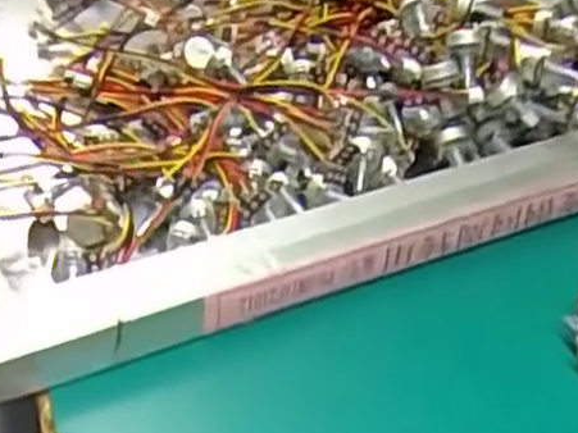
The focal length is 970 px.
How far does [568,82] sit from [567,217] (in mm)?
64

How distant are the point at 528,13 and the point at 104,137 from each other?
222 mm

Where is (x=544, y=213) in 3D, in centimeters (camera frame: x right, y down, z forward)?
(10.4, -0.1, 41.8)

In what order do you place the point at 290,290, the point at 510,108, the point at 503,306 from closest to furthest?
the point at 290,290, the point at 503,306, the point at 510,108

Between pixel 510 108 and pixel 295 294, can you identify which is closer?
pixel 295 294

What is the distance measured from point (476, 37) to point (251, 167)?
112mm

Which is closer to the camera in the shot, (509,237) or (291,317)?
(291,317)

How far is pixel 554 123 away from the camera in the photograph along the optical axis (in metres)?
0.45

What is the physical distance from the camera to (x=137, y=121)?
0.45 meters

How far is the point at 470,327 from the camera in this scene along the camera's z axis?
15.67 inches

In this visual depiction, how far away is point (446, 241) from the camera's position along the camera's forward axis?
0.39 metres

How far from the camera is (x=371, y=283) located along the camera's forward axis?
1.260 ft

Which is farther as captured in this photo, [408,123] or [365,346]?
[408,123]

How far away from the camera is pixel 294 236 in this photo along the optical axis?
37.7cm

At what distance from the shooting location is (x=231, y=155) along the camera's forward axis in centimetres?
42.0

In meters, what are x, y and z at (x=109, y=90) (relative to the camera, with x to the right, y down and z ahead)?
(-0.088, -0.062, 0.467)

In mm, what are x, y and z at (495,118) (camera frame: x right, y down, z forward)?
(91, -44, 449)

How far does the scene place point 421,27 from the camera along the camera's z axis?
44.2 centimetres

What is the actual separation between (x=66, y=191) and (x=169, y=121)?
6.0 cm

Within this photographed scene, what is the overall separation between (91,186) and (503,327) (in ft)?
0.60

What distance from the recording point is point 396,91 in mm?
440

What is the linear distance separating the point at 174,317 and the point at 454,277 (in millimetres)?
123

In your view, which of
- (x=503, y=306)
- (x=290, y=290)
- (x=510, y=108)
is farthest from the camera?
(x=510, y=108)
